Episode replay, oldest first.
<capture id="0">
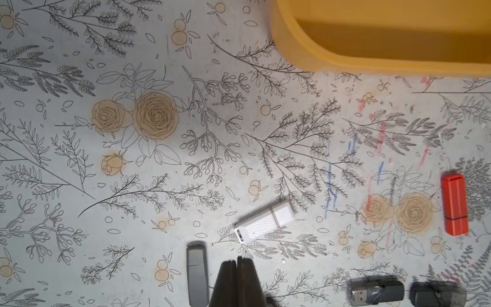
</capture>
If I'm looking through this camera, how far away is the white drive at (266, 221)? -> 19.5 cm
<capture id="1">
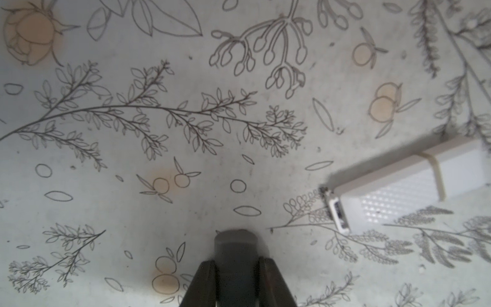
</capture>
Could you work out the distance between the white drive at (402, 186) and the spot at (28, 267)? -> 15.9 cm
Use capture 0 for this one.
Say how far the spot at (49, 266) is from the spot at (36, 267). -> 1.1 cm
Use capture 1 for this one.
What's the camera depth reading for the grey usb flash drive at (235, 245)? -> 8.7 cm
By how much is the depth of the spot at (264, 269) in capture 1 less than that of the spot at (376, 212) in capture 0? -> 13.1 cm
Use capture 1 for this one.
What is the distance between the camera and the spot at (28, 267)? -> 9.0 cm
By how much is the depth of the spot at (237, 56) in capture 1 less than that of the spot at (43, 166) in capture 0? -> 10.1 cm
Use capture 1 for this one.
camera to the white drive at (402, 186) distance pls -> 8.1 cm
